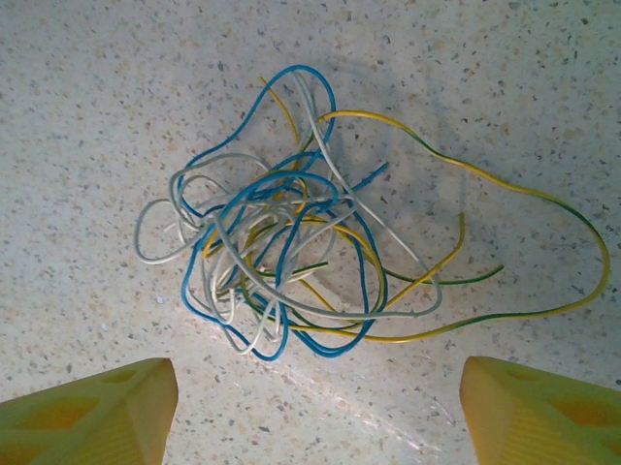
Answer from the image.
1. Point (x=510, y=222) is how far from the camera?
15.7 cm
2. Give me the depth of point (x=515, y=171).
15.7 cm
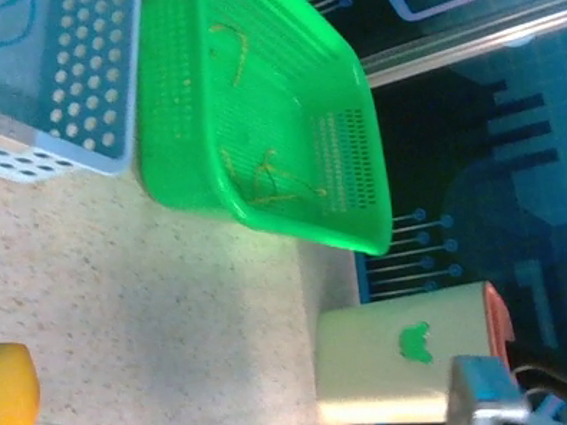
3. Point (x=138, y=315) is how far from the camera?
42.7 cm
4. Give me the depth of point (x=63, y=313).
37.0 cm
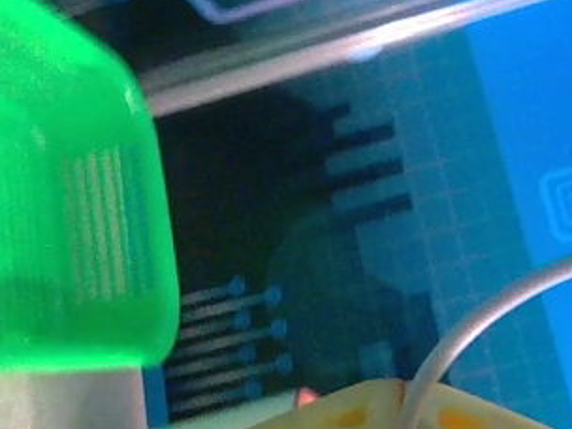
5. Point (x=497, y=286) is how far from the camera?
73.8 cm
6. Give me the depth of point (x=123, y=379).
74.4 cm
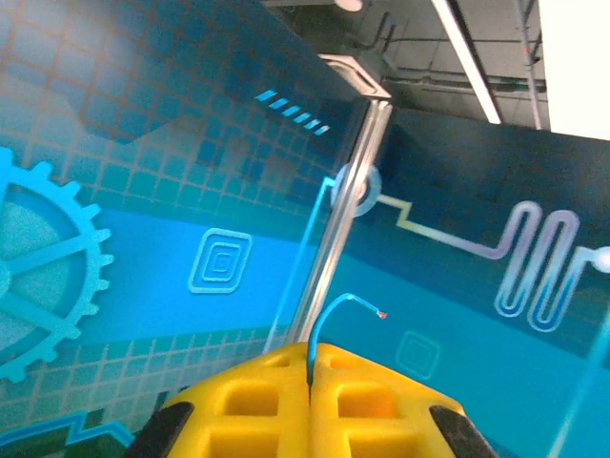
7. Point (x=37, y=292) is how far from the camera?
43.1 cm
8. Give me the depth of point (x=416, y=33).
350.5 cm
